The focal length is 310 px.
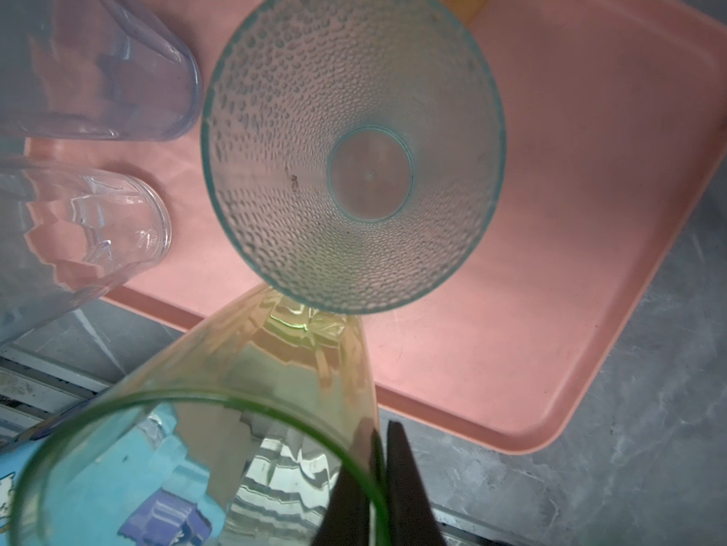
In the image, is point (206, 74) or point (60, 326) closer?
point (206, 74)

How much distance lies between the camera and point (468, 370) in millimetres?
218

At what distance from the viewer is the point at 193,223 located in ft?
0.671

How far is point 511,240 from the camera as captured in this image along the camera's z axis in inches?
7.65

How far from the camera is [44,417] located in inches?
9.82

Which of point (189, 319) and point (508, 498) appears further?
point (508, 498)

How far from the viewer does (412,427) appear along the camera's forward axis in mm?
234

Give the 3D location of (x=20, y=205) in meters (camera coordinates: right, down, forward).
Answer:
(-0.134, -0.025, 0.125)

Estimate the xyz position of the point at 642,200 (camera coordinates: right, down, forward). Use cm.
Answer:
(17.5, -4.3, 18.4)

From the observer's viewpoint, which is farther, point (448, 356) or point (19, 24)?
point (448, 356)

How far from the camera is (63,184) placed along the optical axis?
0.474 feet

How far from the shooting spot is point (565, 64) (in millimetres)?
168

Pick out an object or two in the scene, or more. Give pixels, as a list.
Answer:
- dotted teal glass (354,165)

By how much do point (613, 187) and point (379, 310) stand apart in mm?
188

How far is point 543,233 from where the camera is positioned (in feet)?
0.630

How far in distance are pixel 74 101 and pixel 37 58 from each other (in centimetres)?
1.8

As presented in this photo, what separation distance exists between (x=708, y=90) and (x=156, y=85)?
0.989 feet
